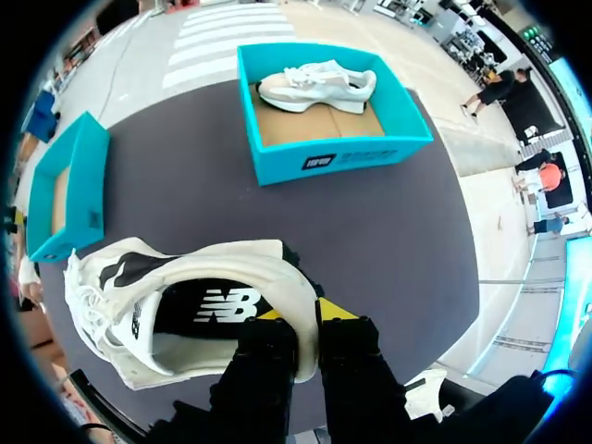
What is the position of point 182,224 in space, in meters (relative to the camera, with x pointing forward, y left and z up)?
(0.324, 0.246, 0.006)

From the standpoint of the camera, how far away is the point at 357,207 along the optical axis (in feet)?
1.371

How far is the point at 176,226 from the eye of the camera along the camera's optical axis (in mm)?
319

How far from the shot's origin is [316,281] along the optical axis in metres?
0.375

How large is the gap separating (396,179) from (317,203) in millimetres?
230

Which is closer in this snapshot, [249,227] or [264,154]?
[264,154]

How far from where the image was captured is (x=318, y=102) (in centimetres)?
41.9

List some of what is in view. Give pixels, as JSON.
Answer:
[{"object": "white shoe", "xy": [186, 278]}, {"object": "dark insole", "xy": [180, 315]}]

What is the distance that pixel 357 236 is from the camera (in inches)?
16.11

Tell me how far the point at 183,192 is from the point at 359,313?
448 millimetres

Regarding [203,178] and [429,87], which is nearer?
[203,178]

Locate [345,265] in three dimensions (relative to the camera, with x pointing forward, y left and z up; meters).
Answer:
(0.394, -0.076, -0.078)

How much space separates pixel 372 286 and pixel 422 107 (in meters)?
0.689

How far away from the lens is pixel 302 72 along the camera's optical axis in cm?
32.9

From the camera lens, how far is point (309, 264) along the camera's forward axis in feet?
1.235

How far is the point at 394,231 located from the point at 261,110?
0.427m

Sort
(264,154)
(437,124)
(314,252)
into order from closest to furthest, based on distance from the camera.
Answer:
1. (264,154)
2. (314,252)
3. (437,124)

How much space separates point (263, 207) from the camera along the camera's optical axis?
36.8 centimetres
